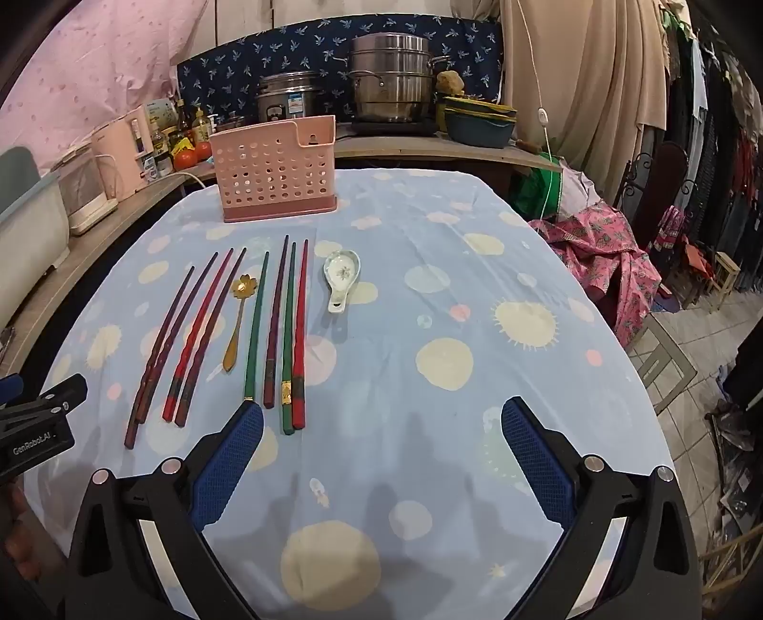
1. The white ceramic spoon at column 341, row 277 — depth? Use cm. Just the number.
29.3
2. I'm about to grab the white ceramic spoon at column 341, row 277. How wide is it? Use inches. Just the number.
1.2
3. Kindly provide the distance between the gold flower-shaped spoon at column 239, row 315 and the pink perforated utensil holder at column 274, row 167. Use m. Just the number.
0.235
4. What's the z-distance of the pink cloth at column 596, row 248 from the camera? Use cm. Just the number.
72.0
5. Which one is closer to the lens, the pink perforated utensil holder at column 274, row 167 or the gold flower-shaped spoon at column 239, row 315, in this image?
gold flower-shaped spoon
